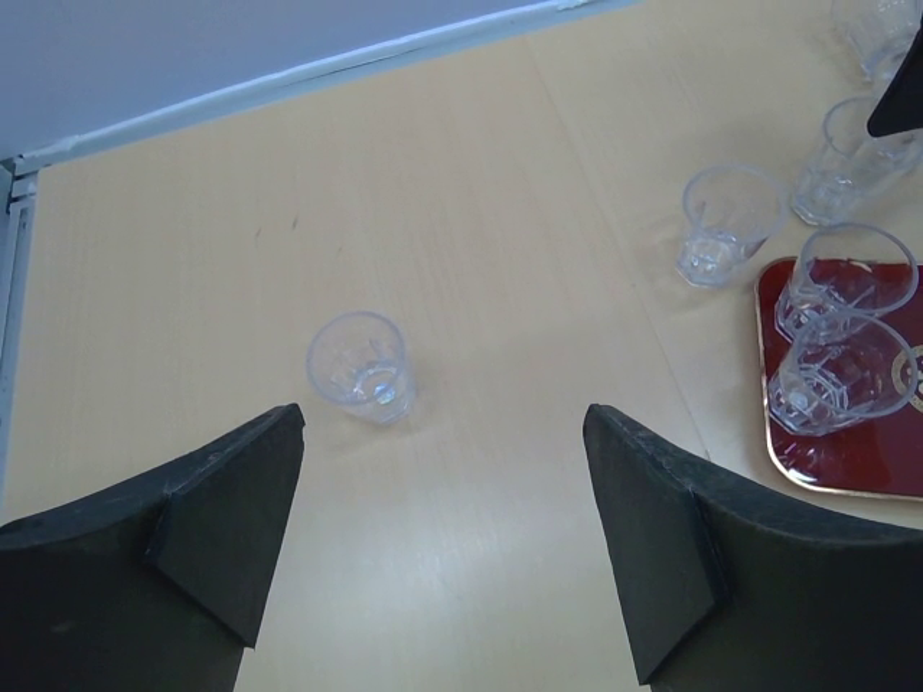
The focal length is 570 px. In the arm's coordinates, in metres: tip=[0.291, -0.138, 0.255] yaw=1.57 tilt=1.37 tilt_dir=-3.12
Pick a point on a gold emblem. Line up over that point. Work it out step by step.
Gold emblem: at (899, 368)
Spot straight below the gripper: (502, 549)
Gap right in the image ≈ 0.260 m
Gap up in the image ≈ 0.101 m
Image right, in the arm's axes = (cos(yaw), sin(yaw)) = (cos(1.57), sin(1.57)) = (0.001, 1.000)
Image up, in the arm's axes = (-sin(yaw), cos(yaw)) = (-1.000, 0.001)
Move = gap right * image right + gap up * image up = 0.260 * (0.001, 1.000) + 0.101 * (-1.000, 0.001) = (-0.101, 0.260) m
New position = tip + move = (0.291, -0.138) + (-0.101, 0.260) = (0.190, 0.122) m
Distance to move = sqrt((-0.101)^2 + 0.260^2) = 0.279 m
Lined up already (within 0.02 m)? 0.279 >= 0.02, so no
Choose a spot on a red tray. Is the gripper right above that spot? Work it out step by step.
Red tray: at (873, 460)
Spot straight below the gripper: (502, 549)
Gap right in the image ≈ 0.235 m
Gap up in the image ≈ 0.046 m
Image right, in the arm's axes = (cos(yaw), sin(yaw)) = (cos(1.57), sin(1.57)) = (0.001, 1.000)
Image up, in the arm's axes = (-sin(yaw), cos(yaw)) = (-1.000, 0.001)
Move = gap right * image right + gap up * image up = 0.235 * (0.001, 1.000) + 0.046 * (-1.000, 0.001) = (-0.046, 0.235) m
New position = tip + move = (0.291, -0.138) + (-0.046, 0.235) = (0.245, 0.097) m
Distance to move = sqrt((-0.046)^2 + 0.235^2) = 0.239 m
Lined up (within 0.02 m)? 0.239 >= 0.02, so no
